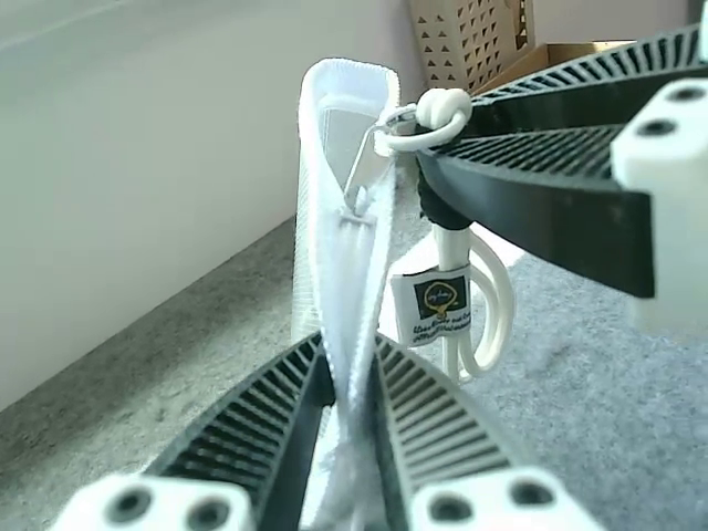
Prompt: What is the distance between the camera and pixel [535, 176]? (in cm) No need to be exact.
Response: 9 centimetres

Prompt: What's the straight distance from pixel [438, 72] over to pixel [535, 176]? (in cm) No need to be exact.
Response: 54 centimetres

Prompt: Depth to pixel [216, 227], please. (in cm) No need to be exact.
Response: 50 centimetres

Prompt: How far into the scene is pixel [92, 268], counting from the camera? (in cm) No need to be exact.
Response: 43 centimetres

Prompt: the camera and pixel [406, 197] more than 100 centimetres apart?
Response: no

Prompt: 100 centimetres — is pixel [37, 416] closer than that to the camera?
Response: yes

